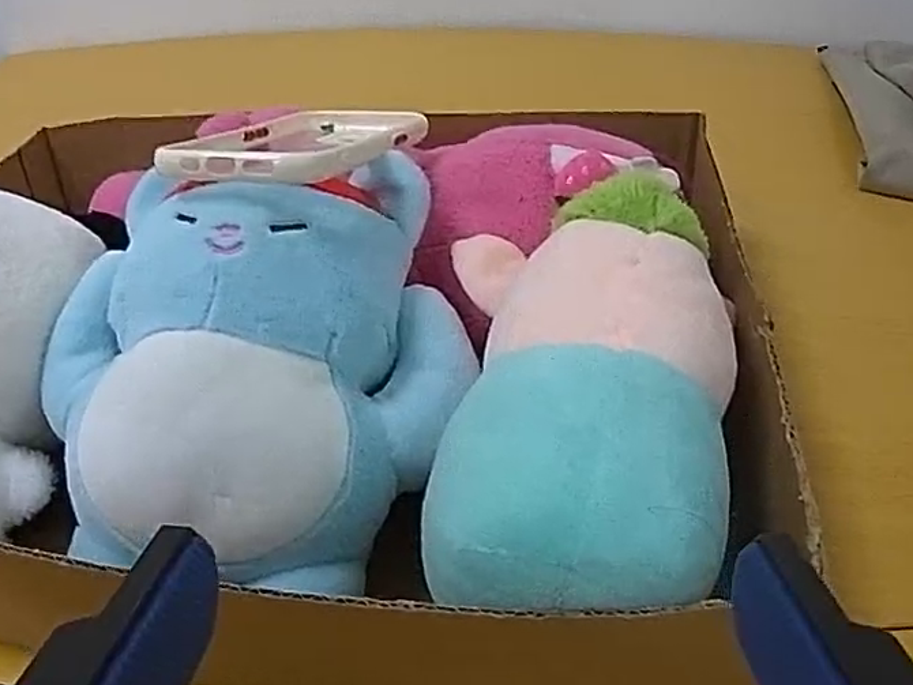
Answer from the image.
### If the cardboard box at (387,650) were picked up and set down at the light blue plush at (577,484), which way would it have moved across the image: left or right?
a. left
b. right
b.

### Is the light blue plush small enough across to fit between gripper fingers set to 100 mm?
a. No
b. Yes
b.

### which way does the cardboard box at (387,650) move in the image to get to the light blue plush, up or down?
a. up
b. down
a.

